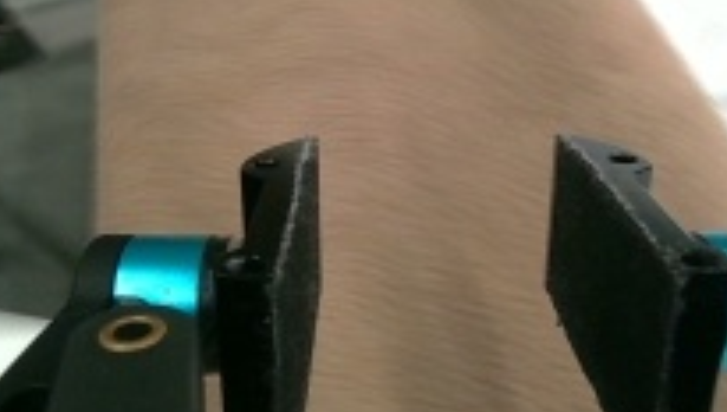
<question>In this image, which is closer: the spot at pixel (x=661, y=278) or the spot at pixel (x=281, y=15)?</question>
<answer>The spot at pixel (x=661, y=278)</answer>
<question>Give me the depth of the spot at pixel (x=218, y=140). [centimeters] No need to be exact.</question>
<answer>24 cm</answer>
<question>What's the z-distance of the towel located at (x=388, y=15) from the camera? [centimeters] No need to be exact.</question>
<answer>26 cm</answer>
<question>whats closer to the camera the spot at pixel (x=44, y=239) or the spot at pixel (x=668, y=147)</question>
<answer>The spot at pixel (x=668, y=147)</answer>
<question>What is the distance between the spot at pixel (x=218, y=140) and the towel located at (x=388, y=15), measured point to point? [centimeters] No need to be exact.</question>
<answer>7 cm</answer>
